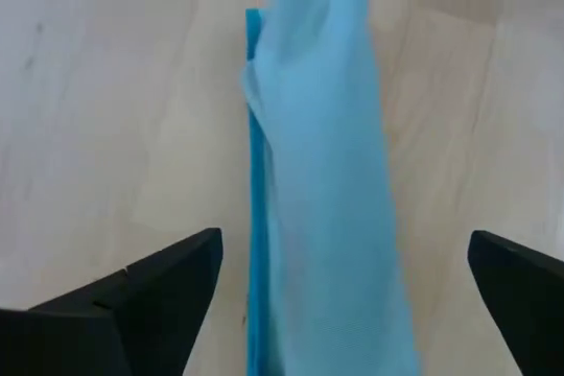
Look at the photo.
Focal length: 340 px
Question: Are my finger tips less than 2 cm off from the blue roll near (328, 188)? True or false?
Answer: false

